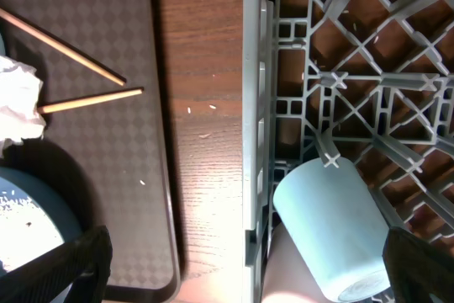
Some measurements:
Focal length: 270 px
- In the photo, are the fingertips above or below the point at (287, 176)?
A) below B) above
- A
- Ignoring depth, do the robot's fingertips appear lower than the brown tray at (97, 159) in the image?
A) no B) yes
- B
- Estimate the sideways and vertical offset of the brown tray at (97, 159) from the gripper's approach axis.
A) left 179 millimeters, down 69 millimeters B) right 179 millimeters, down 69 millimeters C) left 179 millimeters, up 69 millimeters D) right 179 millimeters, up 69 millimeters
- A
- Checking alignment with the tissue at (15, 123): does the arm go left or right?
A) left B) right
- A
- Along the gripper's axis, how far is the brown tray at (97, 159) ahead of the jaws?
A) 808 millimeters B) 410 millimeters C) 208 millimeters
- C
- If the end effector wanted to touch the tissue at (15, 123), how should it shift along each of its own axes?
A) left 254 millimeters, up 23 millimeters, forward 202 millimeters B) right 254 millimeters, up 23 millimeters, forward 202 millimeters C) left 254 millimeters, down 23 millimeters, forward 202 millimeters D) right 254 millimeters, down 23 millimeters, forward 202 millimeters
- C
